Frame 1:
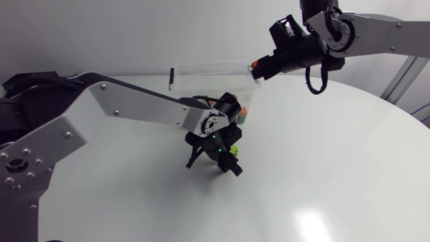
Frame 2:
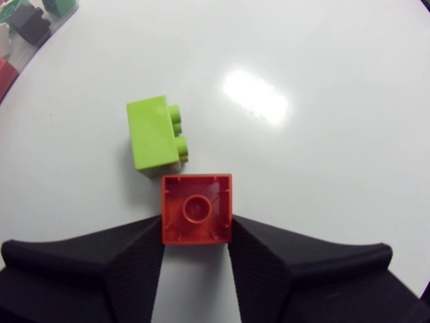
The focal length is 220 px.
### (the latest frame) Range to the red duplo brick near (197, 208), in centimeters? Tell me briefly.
I'd estimate 10.0 cm.

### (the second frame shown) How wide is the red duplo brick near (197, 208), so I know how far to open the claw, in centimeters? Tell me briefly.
Approximately 3.1 cm.

